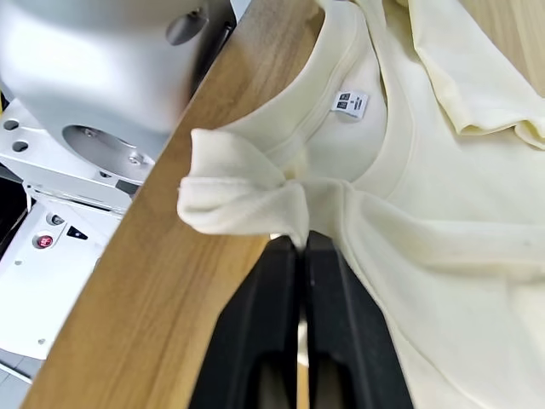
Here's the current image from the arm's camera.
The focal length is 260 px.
The camera sees pixel (431,60) at a depth of 0.185 metres.
Measured from the camera, the closer of pixel (314,267) and pixel (470,366) is pixel (314,267).
From where the picture was taken, pixel (453,273) is about 0.124 metres away.
The camera is separated from pixel (381,129) by 0.156 metres.
Pixel (209,119) lies at roughly 0.123 metres from the camera.
From the viewpoint of this photo, pixel (525,140) is 0.178 metres away.
The distance of pixel (453,273) from pixel (314,267) is about 0.092 metres.
